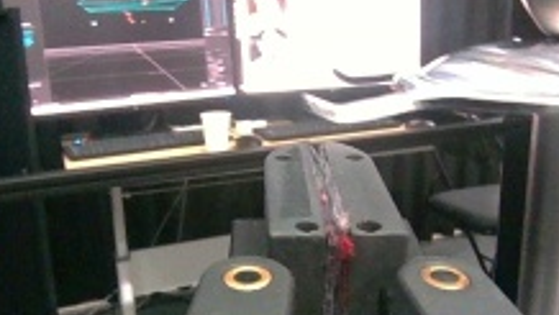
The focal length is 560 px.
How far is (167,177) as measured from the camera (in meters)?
1.09

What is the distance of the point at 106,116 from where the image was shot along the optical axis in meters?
1.59

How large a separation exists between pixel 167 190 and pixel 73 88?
1.877 ft

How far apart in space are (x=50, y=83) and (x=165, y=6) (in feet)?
1.23

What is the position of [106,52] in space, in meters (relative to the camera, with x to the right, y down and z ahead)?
(-0.467, -0.282, 1.491)

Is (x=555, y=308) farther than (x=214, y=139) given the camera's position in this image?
No

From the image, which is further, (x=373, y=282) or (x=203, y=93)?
(x=203, y=93)

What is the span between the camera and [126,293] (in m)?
1.66

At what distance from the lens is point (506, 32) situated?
252.6 centimetres

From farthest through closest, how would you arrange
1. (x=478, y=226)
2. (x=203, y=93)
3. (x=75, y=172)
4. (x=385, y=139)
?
1. (x=478, y=226)
2. (x=203, y=93)
3. (x=385, y=139)
4. (x=75, y=172)

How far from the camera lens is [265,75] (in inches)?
66.16

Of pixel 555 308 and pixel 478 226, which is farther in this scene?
pixel 478 226

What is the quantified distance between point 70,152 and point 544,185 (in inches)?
54.11

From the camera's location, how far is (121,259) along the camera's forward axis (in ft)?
5.34

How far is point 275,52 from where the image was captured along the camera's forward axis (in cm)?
168.0

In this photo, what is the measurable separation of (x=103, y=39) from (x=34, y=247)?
608 mm

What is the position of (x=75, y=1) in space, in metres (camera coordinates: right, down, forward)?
(-0.530, -0.406, 1.438)

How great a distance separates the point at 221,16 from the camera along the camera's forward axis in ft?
5.26

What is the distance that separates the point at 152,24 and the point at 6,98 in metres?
0.43

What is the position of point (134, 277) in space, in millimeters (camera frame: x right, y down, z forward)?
(-444, 369, 1678)

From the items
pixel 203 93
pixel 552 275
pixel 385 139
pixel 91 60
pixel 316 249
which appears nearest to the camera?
pixel 316 249

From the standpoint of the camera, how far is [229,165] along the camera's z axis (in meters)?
1.12

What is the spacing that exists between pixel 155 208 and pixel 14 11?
2.698ft
